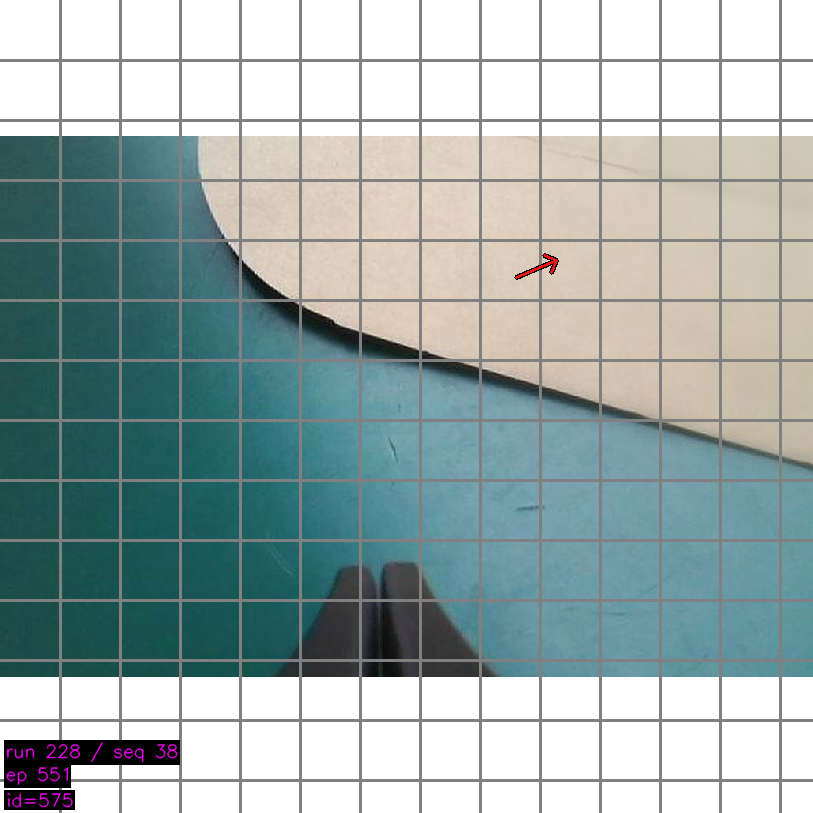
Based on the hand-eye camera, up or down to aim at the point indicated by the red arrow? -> Up
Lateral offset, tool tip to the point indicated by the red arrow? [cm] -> 6.8 centimetres right
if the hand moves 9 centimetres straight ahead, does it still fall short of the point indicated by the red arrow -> Yes
